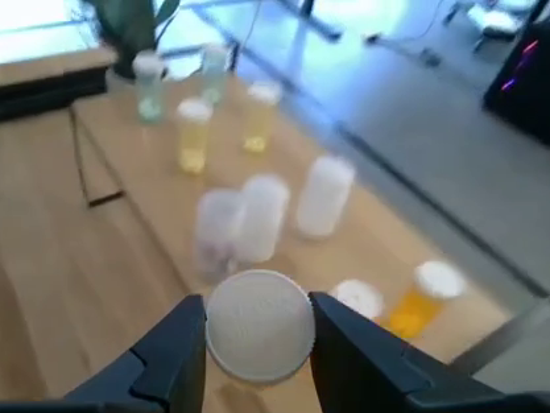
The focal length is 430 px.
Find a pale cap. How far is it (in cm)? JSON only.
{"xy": [259, 325], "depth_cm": 9.6}
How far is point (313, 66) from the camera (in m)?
2.64
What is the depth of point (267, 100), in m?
0.37
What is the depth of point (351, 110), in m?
2.35
